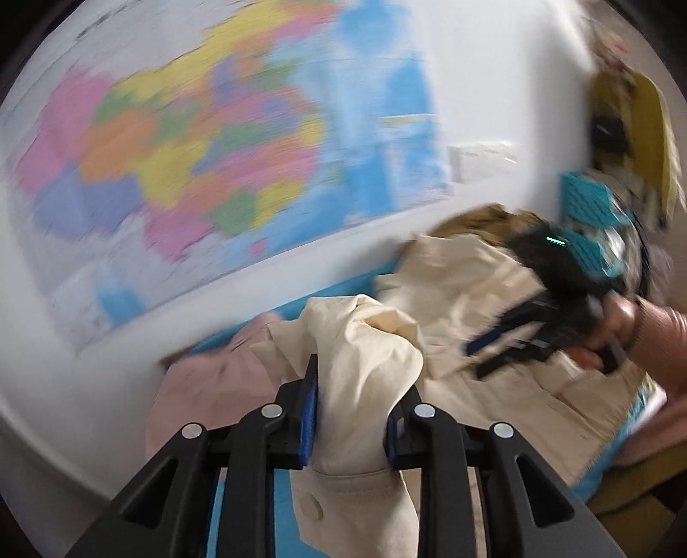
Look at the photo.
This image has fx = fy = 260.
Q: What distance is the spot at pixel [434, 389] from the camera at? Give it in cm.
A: 32.8cm
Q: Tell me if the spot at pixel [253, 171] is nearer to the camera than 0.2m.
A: no
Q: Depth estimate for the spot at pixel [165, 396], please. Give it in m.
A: 0.379m
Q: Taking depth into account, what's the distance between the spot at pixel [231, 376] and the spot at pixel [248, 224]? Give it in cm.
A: 24.8cm
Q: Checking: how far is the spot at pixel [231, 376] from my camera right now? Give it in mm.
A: 361mm
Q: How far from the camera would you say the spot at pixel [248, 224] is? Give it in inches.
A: 16.4in
